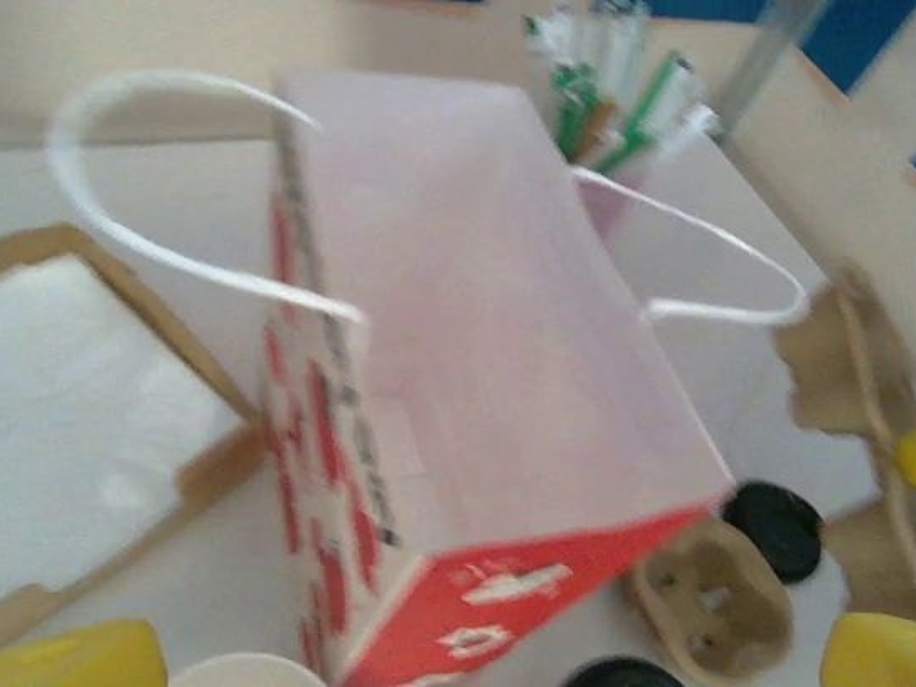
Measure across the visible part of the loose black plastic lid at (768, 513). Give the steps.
Actual size ≈ 8.5 cm
Edge pixels: (741, 484), (817, 567)
Size in pixels = √((817 - 741)² + (567 - 484)²) = 113 px
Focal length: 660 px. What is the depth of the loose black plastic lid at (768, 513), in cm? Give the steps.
Depth = focal length · actual size / size in pixels = 660 · 8.5 / 113 = 49.6 cm
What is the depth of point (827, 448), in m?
0.614
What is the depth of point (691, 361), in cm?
62.6
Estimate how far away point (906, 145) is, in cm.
70.6
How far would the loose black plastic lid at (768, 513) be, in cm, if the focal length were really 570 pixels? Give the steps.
Depth = focal length · actual size / size in pixels = 570 · 8.5 / 113 = 42.9 cm
